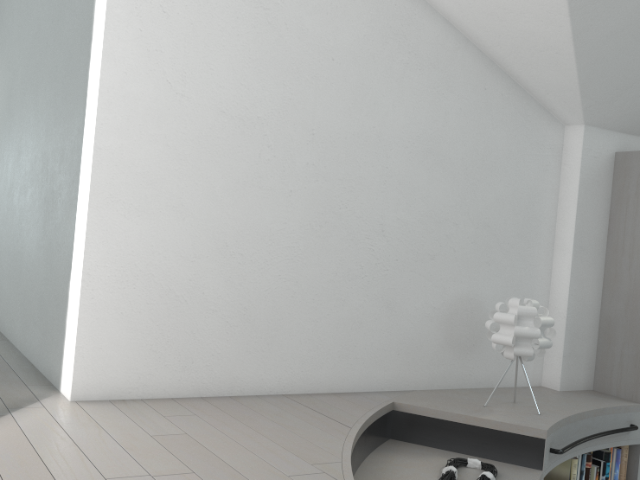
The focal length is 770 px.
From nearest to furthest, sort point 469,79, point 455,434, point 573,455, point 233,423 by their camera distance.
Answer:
1. point 233,423
2. point 455,434
3. point 573,455
4. point 469,79

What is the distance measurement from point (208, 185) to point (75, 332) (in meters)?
0.80

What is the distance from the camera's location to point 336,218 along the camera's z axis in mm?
3582

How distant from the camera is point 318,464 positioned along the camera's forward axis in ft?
8.14

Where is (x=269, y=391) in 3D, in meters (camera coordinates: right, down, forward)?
(-0.23, 0.68, 3.45)

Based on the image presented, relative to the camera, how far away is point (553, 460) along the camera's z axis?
11.3 ft

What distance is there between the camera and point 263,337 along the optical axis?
342cm

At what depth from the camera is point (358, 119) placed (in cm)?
361

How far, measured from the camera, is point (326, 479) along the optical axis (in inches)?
91.7

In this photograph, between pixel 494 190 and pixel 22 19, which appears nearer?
pixel 494 190

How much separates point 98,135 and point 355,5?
1.36 m

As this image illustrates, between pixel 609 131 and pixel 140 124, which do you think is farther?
pixel 609 131

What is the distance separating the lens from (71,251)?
10.4 ft

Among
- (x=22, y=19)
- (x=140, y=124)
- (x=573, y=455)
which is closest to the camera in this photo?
(x=140, y=124)

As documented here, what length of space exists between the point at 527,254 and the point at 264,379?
1692mm

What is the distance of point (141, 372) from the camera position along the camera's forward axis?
3.14 metres

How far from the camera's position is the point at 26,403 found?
2.90 m

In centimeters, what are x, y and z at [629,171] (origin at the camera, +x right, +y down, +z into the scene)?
(172, -38, 427)

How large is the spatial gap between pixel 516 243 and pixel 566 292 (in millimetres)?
403

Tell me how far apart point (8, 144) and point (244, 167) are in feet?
7.18

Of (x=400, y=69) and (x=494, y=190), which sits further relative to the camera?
(x=494, y=190)

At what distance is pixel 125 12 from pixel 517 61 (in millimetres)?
1993

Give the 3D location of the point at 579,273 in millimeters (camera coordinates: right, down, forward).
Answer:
(1446, 188, 4266)
